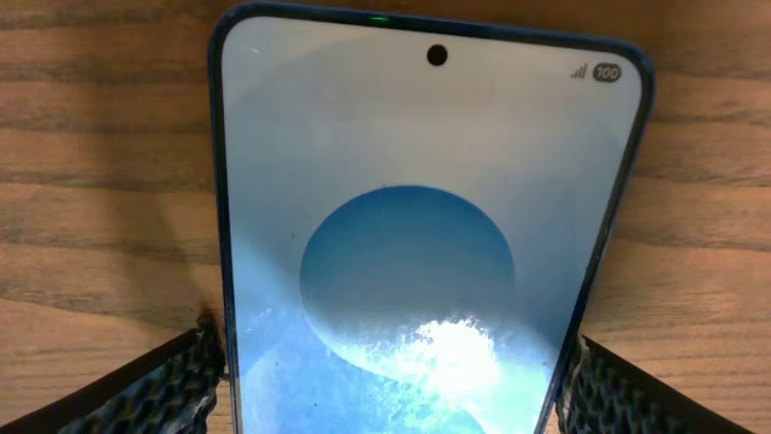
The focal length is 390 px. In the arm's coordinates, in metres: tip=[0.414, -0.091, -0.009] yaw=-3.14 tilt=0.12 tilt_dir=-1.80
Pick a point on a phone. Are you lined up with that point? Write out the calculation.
Phone: at (427, 139)
Going straight down, the gripper lands at: (384, 355)
Error right in the image: about 0.007 m
Error up in the image: about 0.053 m
Image right, in the arm's axes = (cos(yaw), sin(yaw)) = (cos(-3.14), sin(-3.14)) = (-1.000, -0.002)
Image up, in the arm's axes = (-sin(yaw), cos(yaw)) = (0.002, -1.000)
Move = error right * image right + error up * image up = 0.007 * (-1.000, -0.002) + 0.053 * (0.002, -1.000) = (-0.007, -0.053) m
New position = tip + move = (0.414, -0.091) + (-0.007, -0.053) = (0.407, -0.144) m
Distance to move = sqrt((-0.007)^2 + (-0.053)^2) = 0.053 m
Lined up (within 0.02 m)? 0.053 >= 0.02, so no
